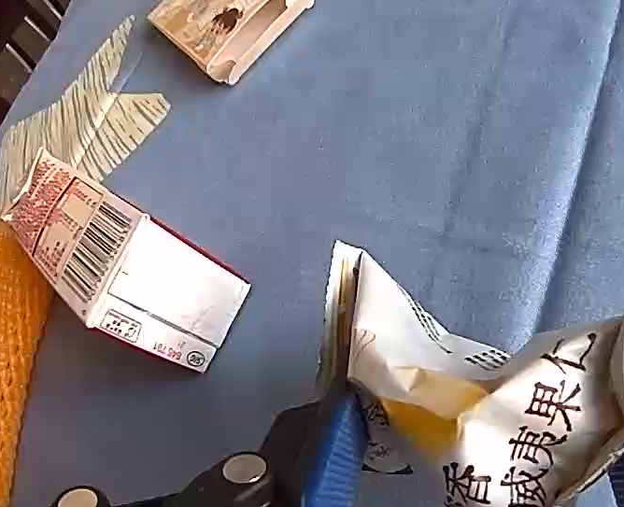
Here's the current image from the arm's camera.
The depth of point x=82, y=4 is 44.3 cm.
Of point x=518, y=252 and point x=44, y=213, the camera is closer to point x=518, y=252.
The distance between the lens and point x=578, y=425 is 8.5 cm.
